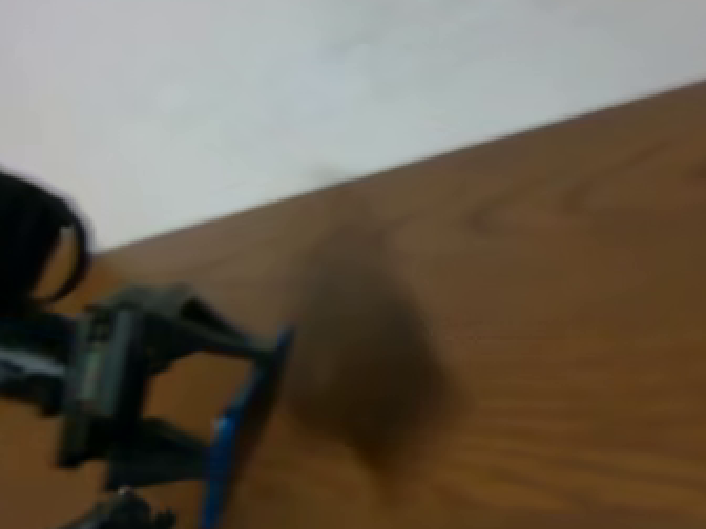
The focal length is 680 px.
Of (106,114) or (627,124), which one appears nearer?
(627,124)

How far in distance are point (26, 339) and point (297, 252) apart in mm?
338

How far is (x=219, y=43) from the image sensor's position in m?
0.665

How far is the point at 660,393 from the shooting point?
364mm

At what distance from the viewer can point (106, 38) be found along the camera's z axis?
720mm

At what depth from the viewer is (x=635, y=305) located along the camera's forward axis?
0.412m

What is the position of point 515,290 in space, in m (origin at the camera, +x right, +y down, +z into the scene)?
(0.120, 0.019, 0.489)

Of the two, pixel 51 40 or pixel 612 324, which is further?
pixel 51 40

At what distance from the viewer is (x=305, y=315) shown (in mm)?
645

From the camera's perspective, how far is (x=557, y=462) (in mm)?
381

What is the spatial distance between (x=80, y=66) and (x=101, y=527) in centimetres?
75.7

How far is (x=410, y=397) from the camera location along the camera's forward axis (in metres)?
0.492

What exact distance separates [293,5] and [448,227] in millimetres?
228

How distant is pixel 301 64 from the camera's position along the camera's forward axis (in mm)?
646

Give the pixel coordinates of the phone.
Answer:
[238,433]

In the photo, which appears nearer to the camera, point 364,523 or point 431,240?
point 364,523

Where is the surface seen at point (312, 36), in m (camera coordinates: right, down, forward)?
(-0.033, -0.199, 0.616)

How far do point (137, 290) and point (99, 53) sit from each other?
0.420m
